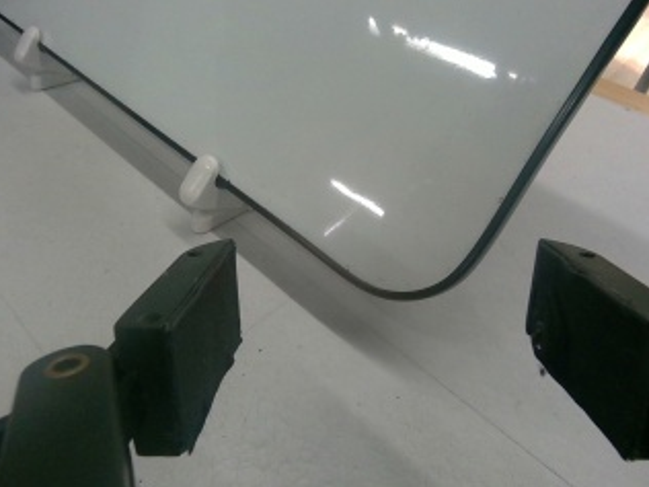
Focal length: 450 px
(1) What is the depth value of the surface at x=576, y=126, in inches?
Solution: The surface at x=576, y=126 sits about 12.1 inches away.
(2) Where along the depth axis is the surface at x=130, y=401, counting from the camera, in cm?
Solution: About 6.8 centimetres.
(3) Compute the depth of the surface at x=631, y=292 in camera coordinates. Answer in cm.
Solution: Roughly 7.3 centimetres.
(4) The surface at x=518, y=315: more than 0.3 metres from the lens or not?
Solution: No.
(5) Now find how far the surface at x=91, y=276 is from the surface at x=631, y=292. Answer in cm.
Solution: I'd say 18.9 centimetres.
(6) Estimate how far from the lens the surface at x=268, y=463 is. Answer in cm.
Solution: Maybe 14.3 centimetres.
